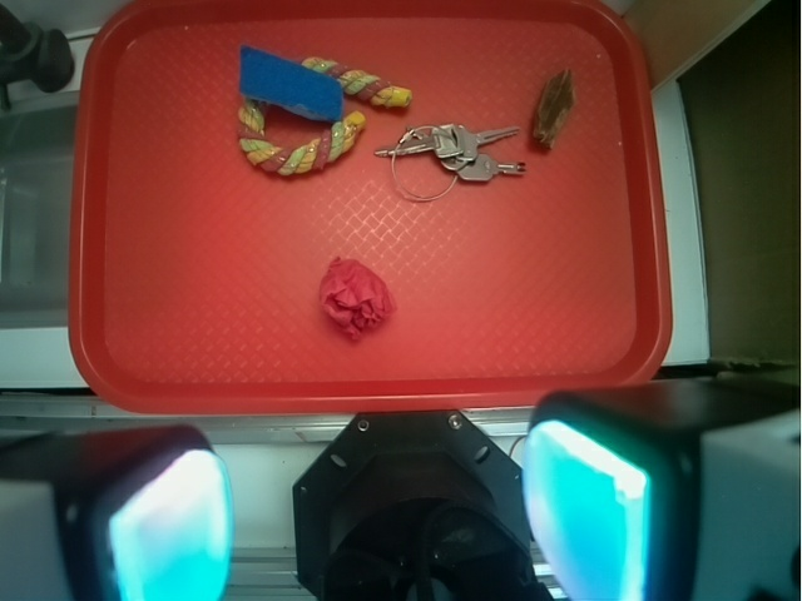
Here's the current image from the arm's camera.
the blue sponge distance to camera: 26 cm
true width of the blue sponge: 3 cm
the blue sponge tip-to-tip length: 7 cm
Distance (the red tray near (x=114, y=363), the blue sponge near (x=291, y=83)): 22 cm
